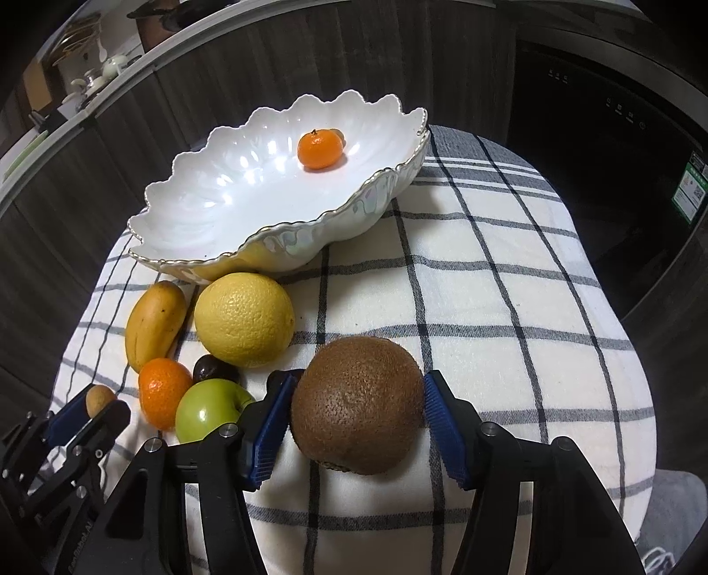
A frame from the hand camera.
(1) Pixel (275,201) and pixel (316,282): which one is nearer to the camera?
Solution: pixel (316,282)
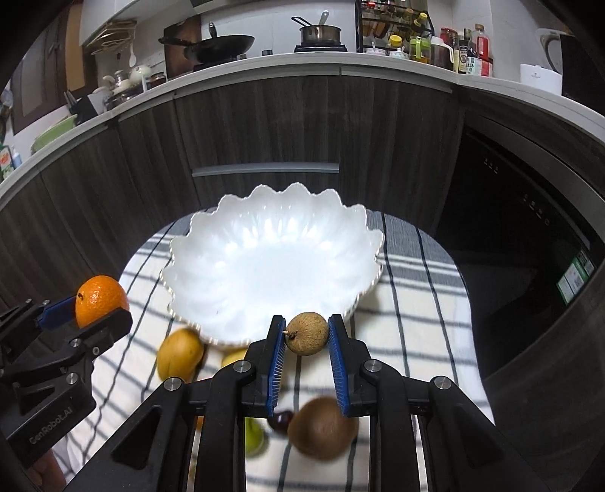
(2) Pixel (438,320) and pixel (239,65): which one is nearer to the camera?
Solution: pixel (438,320)
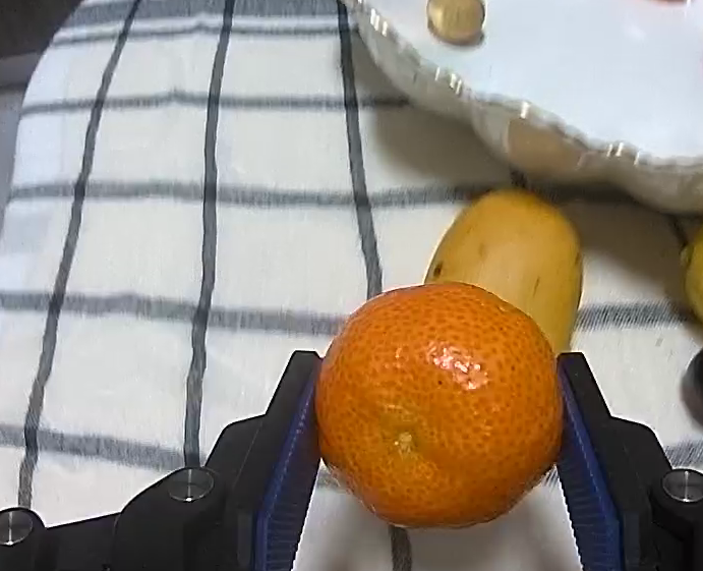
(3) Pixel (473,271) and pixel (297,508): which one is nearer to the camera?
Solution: pixel (297,508)
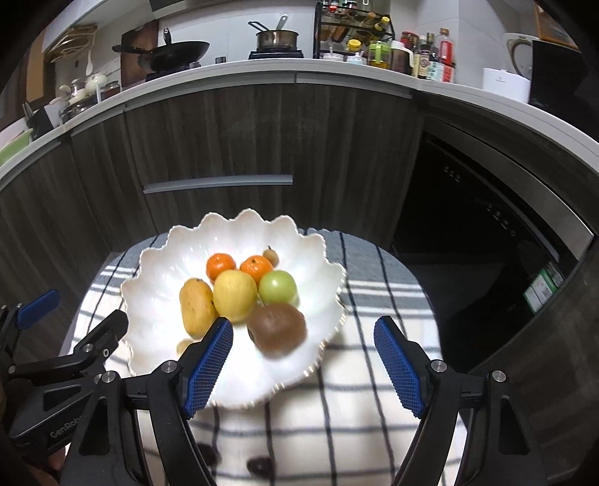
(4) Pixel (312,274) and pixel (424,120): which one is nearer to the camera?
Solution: pixel (312,274)
